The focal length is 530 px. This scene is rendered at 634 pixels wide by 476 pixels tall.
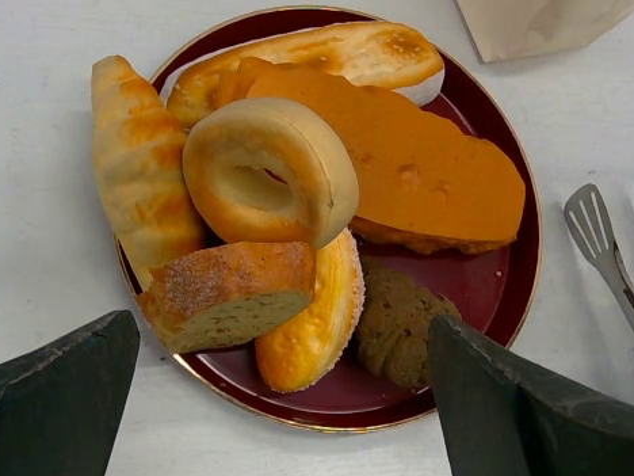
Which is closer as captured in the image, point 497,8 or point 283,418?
point 283,418

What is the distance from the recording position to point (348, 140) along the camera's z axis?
33.4 cm

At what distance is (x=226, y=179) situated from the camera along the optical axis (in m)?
0.280

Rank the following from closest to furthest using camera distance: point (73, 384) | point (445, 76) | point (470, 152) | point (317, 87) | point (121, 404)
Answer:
point (73, 384), point (121, 404), point (317, 87), point (470, 152), point (445, 76)

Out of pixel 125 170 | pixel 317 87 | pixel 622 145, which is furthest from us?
pixel 622 145

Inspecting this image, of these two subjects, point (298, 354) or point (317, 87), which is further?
point (317, 87)

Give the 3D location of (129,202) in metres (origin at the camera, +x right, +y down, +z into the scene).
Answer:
(-0.100, -0.019, 0.280)

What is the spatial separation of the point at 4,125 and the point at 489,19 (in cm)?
37.7

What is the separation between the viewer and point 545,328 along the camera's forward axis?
15.96 inches

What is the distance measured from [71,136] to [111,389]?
279 millimetres

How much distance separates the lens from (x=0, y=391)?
84mm

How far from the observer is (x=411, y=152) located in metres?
0.350

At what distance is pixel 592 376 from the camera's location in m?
0.404

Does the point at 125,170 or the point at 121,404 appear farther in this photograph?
the point at 125,170

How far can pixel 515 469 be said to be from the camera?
0.089 m

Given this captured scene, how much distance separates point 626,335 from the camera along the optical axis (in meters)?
0.422

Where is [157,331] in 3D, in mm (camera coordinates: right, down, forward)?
(-83, 49, 273)

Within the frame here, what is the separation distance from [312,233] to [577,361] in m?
0.262

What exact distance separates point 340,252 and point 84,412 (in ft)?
0.696

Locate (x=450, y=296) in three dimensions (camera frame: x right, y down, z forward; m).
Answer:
(0.097, 0.042, 0.388)

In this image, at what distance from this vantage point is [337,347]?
0.313 metres

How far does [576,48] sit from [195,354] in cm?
41.8

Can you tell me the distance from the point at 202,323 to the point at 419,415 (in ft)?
0.530
